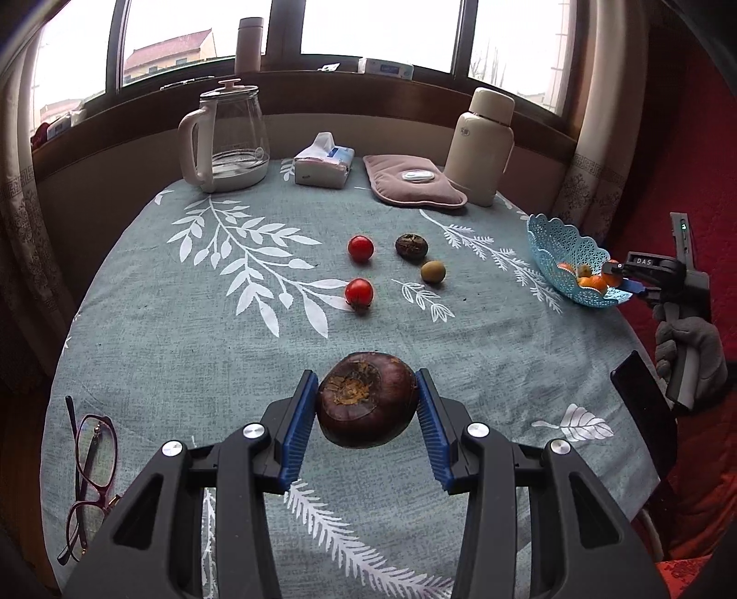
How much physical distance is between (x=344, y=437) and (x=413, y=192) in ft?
1.404

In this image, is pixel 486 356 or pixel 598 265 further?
pixel 598 265

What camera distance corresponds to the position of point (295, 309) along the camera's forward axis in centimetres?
26.1

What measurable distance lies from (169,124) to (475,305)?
76.1cm

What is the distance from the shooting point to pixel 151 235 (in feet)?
0.999

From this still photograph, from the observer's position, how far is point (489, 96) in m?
0.390

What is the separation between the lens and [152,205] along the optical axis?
362mm

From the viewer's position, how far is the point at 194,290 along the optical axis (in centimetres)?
25.9

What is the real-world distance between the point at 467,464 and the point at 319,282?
9.79 inches

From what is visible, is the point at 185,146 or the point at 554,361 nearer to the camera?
the point at 554,361

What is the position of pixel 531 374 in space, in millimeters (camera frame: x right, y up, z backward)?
(159, -67, -234)

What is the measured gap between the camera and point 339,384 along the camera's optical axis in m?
0.108

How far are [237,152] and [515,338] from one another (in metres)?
0.537

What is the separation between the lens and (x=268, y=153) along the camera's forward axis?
483 mm

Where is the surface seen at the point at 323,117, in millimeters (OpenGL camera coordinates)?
(-103, 454, -579)

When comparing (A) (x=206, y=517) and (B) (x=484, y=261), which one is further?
(B) (x=484, y=261)

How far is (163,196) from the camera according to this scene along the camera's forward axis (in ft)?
1.291

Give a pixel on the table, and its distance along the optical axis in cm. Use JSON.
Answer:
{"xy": [184, 323], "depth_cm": 22.8}

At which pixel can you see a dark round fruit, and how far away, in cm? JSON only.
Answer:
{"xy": [367, 400], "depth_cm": 10.0}
